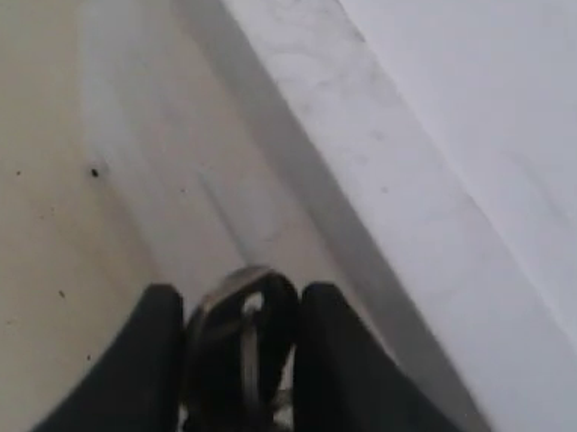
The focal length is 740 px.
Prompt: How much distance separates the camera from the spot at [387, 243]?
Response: Around 5 inches.

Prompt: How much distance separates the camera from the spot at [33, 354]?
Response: Around 12 inches.

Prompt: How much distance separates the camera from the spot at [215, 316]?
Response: Around 4 inches.

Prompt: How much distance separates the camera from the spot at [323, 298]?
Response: Around 4 inches.

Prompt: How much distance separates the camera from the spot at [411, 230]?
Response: Around 5 inches.

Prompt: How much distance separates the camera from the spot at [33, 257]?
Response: Around 13 inches.

